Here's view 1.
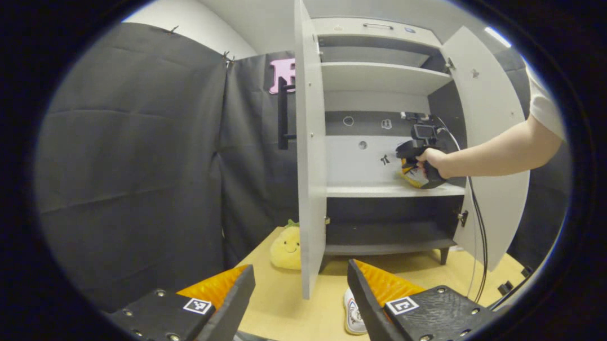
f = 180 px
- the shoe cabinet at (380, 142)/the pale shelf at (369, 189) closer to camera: The pale shelf
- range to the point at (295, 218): 928 mm
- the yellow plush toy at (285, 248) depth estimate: 545 mm
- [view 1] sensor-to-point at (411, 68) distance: 419 mm
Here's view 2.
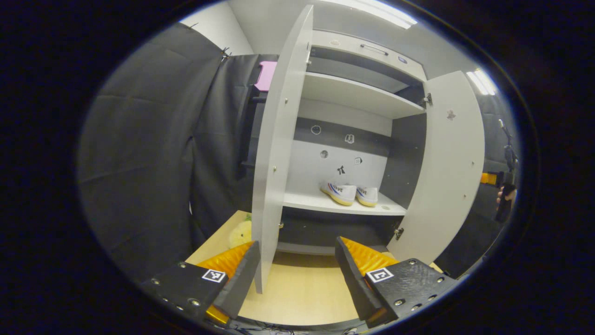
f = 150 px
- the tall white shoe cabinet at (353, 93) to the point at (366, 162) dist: 393 mm
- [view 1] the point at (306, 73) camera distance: 239 mm
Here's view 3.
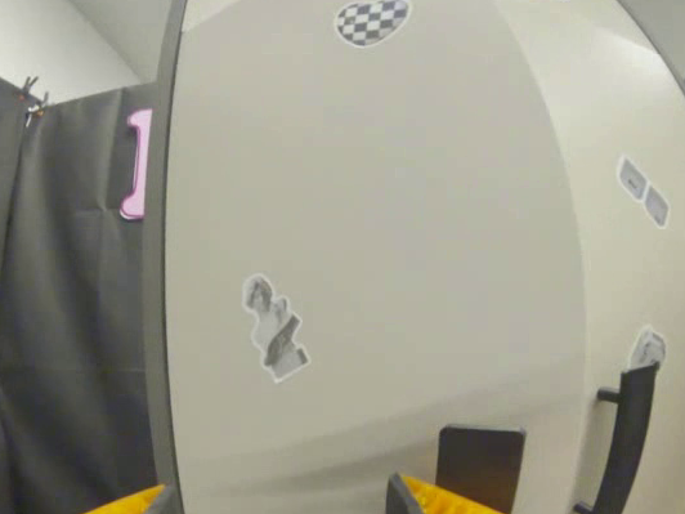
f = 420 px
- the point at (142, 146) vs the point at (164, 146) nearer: The point at (164, 146)
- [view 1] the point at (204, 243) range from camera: 785 mm
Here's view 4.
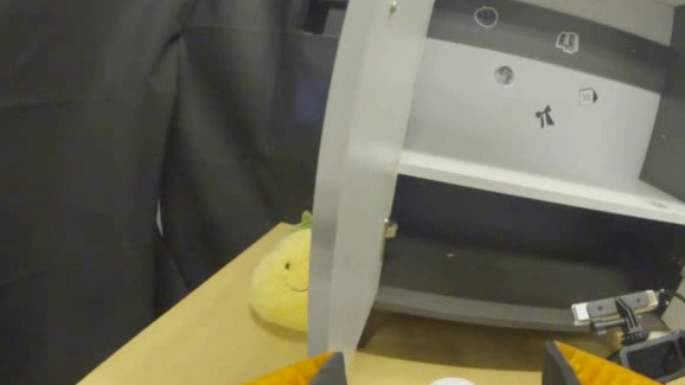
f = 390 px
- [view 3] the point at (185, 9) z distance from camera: 342 mm
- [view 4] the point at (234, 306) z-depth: 608 mm
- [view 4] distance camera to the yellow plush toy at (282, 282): 548 mm
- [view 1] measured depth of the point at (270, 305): 344 mm
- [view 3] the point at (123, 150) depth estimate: 877 mm
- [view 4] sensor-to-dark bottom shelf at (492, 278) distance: 551 mm
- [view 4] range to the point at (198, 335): 518 mm
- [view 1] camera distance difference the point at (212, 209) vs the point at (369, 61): 197 mm
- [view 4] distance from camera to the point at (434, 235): 703 mm
